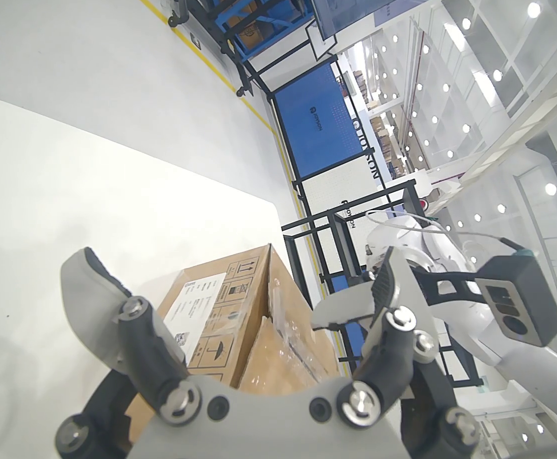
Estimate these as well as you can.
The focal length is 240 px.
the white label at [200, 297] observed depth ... 296 millimeters
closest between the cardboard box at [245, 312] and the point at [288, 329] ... the cardboard box at [245, 312]
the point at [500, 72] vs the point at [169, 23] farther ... the point at [500, 72]
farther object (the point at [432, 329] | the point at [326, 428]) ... the point at [432, 329]
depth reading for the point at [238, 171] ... 2036 millimeters
